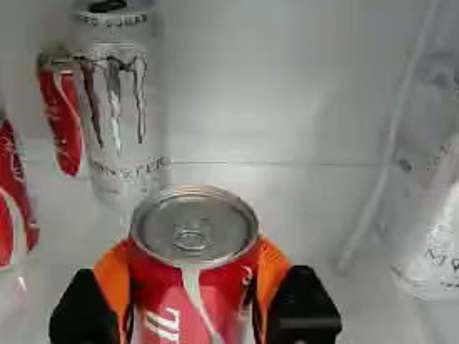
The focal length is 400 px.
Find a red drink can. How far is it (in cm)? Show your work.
Pixel: (52, 62)
Endpoints: (52, 49), (69, 174)
Size in the image = √((69 − 52)² + (174 − 49)²) = 126 px
True size ≈ 9.9 cm
Distance = focal length × true size / size in the image = 400 × 9.9 / 126 = 31.4 cm
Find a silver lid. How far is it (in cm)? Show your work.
Pixel: (191, 227)
Endpoints: (131, 227), (257, 227)
Size in the image = 257 − 131 = 126 px
True size ≈ 5.2 cm
Distance = focal length × true size / size in the image = 400 × 5.2 / 126 = 16.5 cm
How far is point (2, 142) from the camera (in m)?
0.24
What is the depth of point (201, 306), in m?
0.16
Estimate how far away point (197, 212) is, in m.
0.17
